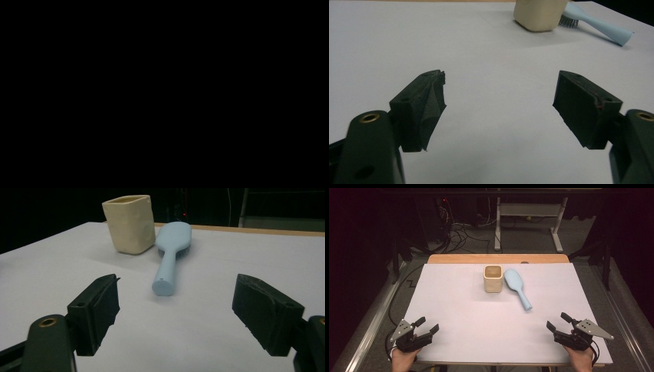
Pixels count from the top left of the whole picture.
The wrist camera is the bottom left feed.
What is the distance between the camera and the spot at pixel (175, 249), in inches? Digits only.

11.7

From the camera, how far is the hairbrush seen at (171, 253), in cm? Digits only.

28.5

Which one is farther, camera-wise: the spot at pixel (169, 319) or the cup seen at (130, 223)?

cup seen at (130, 223)

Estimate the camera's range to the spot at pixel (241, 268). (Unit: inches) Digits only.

10.8

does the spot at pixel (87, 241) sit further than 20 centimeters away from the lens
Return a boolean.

True

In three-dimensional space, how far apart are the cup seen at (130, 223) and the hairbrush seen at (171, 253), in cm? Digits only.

10.1

